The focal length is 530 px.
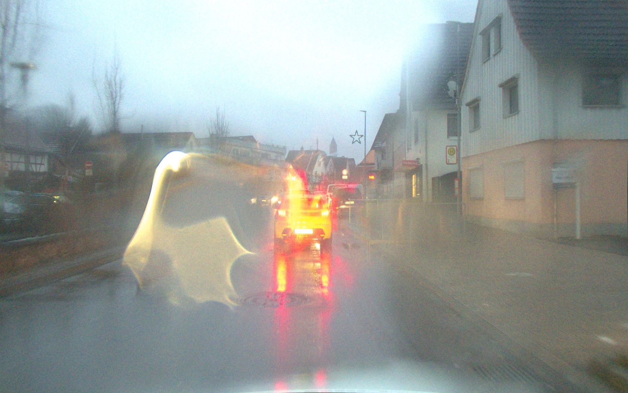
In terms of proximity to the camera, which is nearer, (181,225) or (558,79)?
(558,79)

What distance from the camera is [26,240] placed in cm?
1026

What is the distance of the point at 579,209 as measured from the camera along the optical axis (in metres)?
15.6

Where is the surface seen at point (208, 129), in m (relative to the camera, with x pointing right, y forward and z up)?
(-9.12, 43.70, 5.05)

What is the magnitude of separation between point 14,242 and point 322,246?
24.8ft

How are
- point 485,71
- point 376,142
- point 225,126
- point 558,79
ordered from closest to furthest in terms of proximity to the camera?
point 558,79
point 485,71
point 225,126
point 376,142

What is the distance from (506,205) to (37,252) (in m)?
15.1

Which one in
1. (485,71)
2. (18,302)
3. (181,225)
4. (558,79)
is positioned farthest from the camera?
(181,225)

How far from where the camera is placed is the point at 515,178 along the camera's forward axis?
1811cm

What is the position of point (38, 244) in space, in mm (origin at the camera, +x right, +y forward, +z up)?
(-5439, 10245, -940)

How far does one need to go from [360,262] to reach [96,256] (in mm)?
6175

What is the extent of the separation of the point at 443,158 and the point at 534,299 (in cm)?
2181

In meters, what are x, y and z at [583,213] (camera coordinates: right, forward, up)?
(7.94, 15.90, -0.57)

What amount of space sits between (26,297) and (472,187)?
18.5 m

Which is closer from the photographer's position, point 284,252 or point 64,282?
point 64,282

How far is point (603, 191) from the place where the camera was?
632 inches

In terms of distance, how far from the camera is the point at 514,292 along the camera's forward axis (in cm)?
791

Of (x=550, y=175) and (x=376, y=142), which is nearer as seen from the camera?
(x=550, y=175)

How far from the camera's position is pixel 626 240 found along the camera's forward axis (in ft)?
50.8

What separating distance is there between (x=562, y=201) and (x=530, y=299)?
9717 mm

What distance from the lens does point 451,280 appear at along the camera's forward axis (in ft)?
30.4

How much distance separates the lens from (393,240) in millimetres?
15538

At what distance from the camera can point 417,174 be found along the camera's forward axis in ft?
104
